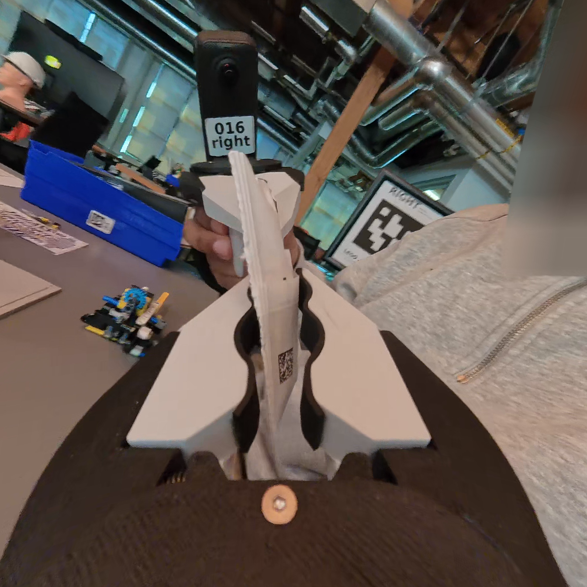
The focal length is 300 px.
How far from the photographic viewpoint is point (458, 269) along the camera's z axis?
292 mm

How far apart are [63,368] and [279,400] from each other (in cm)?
22.2

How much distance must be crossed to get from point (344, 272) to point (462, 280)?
18.4cm

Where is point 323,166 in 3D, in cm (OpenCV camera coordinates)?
(28.0, -125.0, 299.4)

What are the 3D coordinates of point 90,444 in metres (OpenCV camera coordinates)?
(-0.043, 0.032, 0.061)

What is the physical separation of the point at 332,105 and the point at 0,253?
4.372 metres

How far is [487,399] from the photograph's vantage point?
0.682ft

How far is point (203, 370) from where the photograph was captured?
3.12 inches

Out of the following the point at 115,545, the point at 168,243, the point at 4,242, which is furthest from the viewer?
the point at 168,243

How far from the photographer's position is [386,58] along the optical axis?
2818mm

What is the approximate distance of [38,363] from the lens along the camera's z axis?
22.1cm

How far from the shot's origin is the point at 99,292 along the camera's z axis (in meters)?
0.375

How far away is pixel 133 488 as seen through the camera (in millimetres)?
54

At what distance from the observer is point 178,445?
0.061 metres

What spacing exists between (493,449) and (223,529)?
2.21 inches

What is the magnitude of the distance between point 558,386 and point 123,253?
64.1 cm

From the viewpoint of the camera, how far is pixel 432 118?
2.655 metres

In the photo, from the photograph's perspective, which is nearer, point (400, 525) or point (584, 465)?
point (400, 525)

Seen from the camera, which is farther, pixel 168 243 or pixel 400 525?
pixel 168 243

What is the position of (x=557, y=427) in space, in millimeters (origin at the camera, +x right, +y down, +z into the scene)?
(142, 73, 164)

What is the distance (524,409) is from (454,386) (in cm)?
4.6

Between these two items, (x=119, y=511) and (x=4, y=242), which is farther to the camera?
(x=4, y=242)

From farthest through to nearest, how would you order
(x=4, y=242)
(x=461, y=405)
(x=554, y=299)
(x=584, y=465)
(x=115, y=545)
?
(x=4, y=242), (x=554, y=299), (x=584, y=465), (x=461, y=405), (x=115, y=545)
